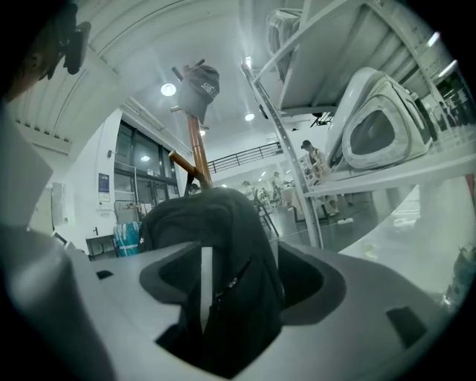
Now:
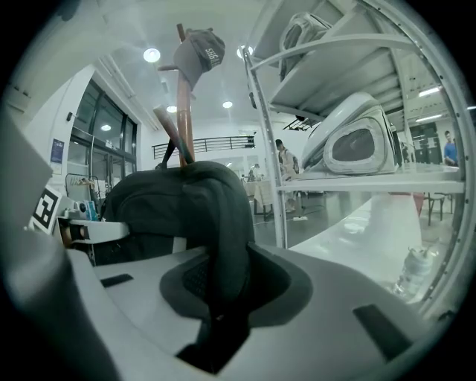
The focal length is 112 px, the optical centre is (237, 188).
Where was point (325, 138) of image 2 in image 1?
[340, 133]
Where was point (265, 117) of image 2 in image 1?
[278, 125]
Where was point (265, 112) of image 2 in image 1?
[278, 120]
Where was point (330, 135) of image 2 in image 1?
[345, 128]
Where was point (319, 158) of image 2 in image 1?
[340, 155]
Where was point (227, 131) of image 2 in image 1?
[256, 141]
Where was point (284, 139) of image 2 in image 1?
[312, 138]
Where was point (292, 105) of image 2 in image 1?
[304, 104]
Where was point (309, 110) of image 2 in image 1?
[324, 103]
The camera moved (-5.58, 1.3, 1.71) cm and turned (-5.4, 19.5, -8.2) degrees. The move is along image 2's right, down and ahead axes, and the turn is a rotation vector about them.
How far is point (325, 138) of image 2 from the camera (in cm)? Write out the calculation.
Match in image 1: (340, 133)
Lens distortion: too large to triangulate
Depth ≈ 28.1 cm
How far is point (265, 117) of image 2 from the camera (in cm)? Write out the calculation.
Match in image 1: (278, 125)
Lens distortion: too large to triangulate
Depth ≈ 46.7 cm
